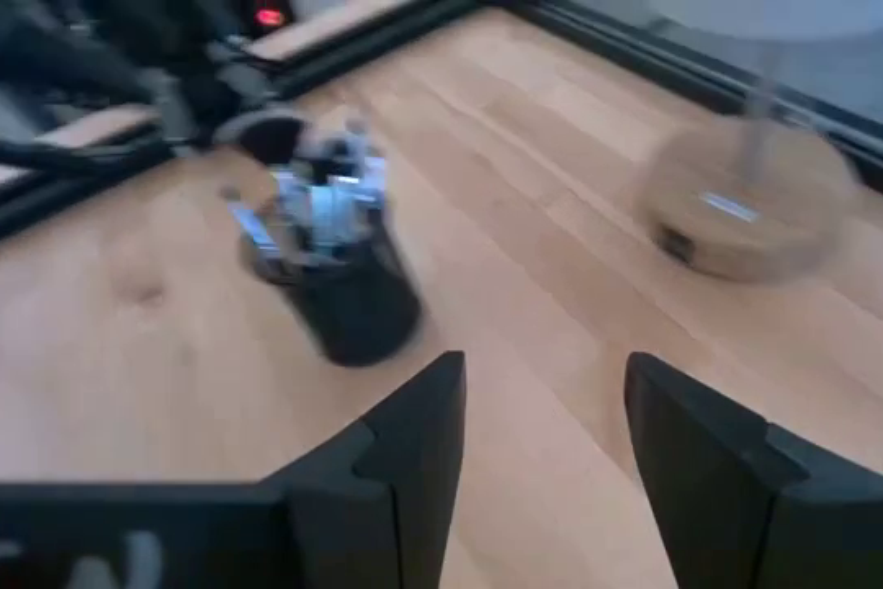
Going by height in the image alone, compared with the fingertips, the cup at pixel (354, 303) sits higher.
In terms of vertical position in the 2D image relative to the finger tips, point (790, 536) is further down.
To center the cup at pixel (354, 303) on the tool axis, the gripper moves 0.099 metres left and 0.058 metres down.
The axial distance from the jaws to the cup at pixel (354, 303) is 0.199 metres.
